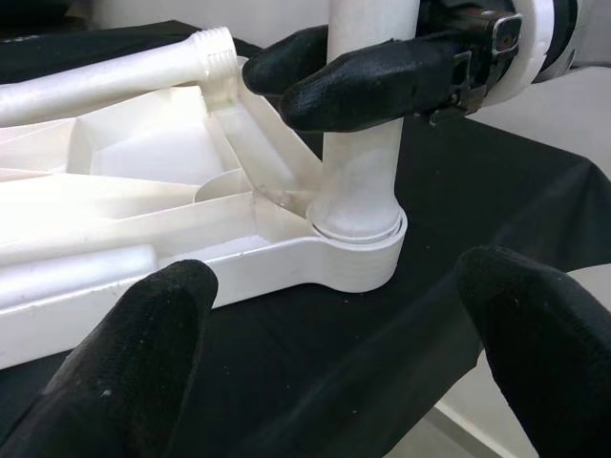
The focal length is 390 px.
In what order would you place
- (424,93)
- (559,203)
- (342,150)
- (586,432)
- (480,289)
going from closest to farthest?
(586,432)
(480,289)
(424,93)
(342,150)
(559,203)

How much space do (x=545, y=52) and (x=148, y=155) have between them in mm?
325

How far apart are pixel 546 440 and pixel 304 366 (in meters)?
0.154

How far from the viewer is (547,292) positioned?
0.070m

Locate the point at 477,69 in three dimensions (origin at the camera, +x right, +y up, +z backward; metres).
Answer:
(0.062, 0.061, -0.141)

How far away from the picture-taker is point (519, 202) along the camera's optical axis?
1.102 ft

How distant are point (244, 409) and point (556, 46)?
0.720ft

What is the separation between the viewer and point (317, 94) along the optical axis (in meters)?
0.122

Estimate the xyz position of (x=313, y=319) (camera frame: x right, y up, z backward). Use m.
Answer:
(0.002, -0.051, -0.231)

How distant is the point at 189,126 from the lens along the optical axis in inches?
15.29

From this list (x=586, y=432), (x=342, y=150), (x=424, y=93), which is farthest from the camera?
(x=342, y=150)

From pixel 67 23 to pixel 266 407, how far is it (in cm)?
106.9

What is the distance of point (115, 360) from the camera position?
60 millimetres

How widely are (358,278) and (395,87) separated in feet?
0.431

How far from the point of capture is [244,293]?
23.1cm

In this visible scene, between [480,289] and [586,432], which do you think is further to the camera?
[480,289]

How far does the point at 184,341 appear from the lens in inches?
3.09

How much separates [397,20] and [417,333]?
0.579ft

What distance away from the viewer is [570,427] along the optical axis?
0.064 meters

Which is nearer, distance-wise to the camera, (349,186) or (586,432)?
(586,432)

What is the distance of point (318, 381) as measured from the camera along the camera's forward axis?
0.209 m

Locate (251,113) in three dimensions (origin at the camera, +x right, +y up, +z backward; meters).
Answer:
(-0.062, 0.127, -0.406)

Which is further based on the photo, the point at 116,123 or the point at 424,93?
the point at 116,123
